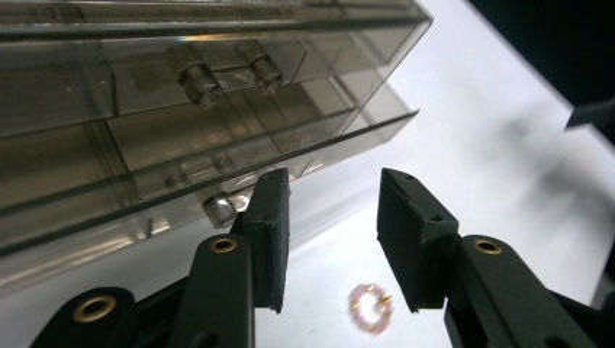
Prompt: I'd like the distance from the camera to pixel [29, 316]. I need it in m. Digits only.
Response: 0.122

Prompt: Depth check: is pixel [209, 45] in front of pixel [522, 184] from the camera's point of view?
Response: yes

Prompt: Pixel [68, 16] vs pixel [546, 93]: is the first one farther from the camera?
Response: no

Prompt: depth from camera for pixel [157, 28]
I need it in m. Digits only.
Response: 0.078

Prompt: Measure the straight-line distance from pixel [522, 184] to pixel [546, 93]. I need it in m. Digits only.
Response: 0.261

